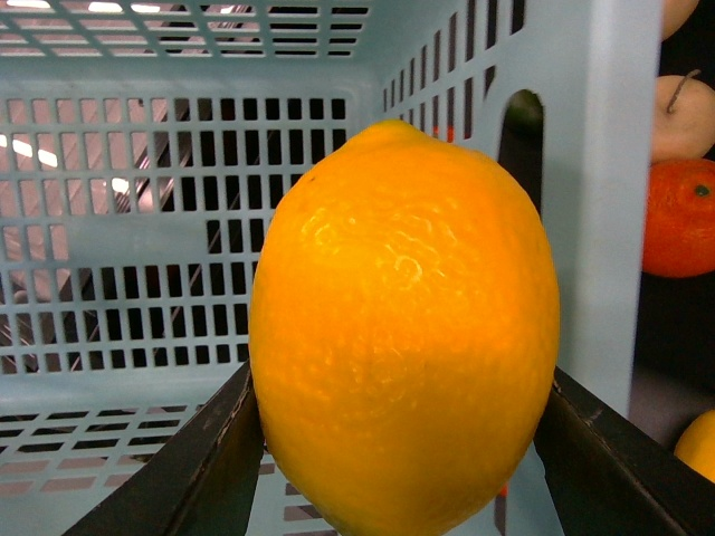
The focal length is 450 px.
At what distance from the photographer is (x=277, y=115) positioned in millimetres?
303

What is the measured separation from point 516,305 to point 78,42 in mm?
268

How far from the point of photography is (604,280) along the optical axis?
10.6 cm

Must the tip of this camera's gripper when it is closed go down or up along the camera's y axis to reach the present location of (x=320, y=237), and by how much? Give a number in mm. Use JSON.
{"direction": "up", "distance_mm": 28}

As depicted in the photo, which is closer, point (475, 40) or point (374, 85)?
point (475, 40)

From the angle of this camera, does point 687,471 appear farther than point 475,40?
No

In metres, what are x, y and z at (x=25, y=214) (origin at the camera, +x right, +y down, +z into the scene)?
(-0.200, -0.035, 0.265)

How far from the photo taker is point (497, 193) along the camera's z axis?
7.6 centimetres

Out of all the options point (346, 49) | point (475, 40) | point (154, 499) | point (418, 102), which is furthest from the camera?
point (346, 49)

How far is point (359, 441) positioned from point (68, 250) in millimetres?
270

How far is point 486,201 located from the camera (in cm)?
7.4

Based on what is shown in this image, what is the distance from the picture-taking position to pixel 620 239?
105 mm

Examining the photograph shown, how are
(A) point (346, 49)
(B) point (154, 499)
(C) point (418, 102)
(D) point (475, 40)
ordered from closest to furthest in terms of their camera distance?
(B) point (154, 499)
(D) point (475, 40)
(C) point (418, 102)
(A) point (346, 49)

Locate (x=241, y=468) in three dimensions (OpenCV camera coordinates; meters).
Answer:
(-0.020, 0.034, 0.077)

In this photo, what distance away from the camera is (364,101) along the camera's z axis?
0.278 metres

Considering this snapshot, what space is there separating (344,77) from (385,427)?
0.828 ft

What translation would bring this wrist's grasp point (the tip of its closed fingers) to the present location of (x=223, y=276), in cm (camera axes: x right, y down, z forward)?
(-9.2, -2.1, 18.1)

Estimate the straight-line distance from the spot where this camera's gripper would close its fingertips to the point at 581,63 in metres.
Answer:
0.085

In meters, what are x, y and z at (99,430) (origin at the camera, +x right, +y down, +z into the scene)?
(-0.152, 0.093, 0.261)

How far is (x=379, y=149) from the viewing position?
3.16 inches

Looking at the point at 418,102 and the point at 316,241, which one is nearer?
the point at 316,241

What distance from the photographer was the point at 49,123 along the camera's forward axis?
9.96 inches

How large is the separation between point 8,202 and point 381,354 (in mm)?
296

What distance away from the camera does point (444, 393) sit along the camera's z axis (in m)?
0.070

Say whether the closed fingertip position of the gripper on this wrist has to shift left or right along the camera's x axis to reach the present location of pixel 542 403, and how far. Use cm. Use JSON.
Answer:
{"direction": "right", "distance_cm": 2.5}

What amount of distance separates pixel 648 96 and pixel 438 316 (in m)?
0.078

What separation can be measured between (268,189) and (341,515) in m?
0.228
